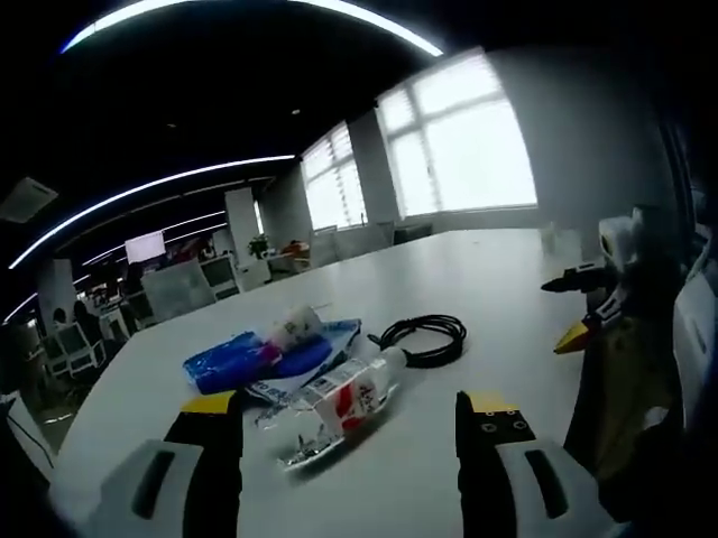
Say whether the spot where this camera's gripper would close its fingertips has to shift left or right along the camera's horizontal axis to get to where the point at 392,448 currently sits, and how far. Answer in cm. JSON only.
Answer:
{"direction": "right", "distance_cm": 3.6}

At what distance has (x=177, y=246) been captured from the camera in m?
4.520

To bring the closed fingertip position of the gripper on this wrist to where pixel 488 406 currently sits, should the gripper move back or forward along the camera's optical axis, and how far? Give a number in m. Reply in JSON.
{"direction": "back", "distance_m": 0.042}

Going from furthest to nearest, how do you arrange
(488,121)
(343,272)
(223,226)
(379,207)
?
(223,226)
(379,207)
(488,121)
(343,272)

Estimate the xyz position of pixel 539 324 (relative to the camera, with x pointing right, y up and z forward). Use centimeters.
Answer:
(29.2, -6.2, 28.9)

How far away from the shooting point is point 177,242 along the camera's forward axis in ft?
15.013

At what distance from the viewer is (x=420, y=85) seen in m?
1.950

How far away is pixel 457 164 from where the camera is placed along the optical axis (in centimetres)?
205.5

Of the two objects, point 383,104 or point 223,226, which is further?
point 223,226

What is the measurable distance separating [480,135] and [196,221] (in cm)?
604.1

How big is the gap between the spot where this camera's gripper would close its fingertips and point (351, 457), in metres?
0.115

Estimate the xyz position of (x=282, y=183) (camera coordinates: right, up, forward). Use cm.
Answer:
(-186.9, 264.0, 556.6)

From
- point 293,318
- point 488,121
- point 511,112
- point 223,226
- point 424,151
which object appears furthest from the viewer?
point 223,226

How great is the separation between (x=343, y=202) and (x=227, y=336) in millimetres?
3699

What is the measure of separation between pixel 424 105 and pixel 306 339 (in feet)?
9.326

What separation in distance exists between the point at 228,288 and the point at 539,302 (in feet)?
9.103

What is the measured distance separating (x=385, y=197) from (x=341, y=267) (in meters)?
2.249

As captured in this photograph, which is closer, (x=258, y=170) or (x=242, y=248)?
(x=258, y=170)

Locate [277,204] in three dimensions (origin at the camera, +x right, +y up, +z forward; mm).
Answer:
(-2055, 2161, 5895)

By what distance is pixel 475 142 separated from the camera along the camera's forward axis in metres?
1.787

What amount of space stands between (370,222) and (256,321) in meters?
3.089

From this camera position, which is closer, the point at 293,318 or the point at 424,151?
the point at 293,318

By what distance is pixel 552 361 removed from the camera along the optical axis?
0.673 ft

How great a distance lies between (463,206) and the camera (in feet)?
7.165

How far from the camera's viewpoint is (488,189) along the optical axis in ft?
6.182

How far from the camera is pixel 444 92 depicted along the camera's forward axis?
176.7 cm

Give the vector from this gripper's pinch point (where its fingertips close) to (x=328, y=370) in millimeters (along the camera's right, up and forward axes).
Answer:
(-32, -62, 175)
